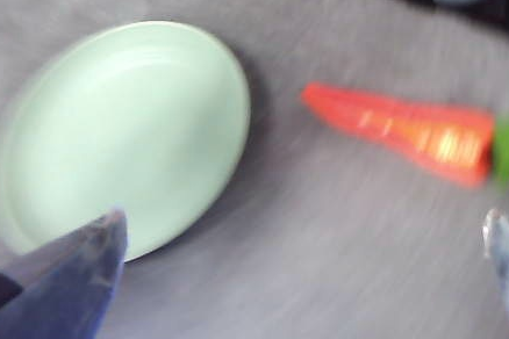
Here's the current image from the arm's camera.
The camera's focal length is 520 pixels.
To drag the carrot toward the centre of the photo, which way should it be pulled, left or right?
Left.
Swiping the carrot away from the gripper: left or right, from the camera's view?
Right.
